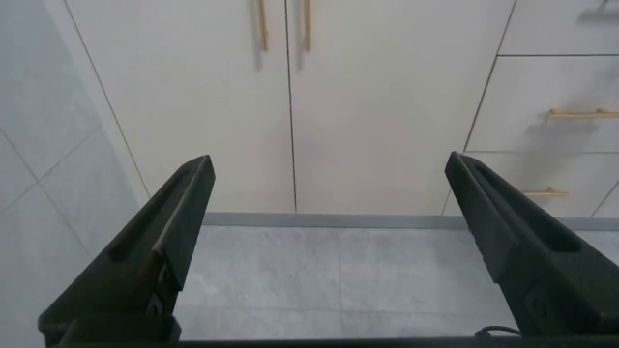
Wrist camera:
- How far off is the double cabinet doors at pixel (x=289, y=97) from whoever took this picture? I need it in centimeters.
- 68.7cm.
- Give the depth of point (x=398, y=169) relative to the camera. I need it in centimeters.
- 82.0cm.
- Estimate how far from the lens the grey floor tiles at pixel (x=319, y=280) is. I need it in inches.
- 35.4in.
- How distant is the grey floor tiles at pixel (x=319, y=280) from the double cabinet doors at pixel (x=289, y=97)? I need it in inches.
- 20.6in.
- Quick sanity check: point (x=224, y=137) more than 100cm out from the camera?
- No.
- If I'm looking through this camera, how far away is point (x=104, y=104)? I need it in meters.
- 0.689m.
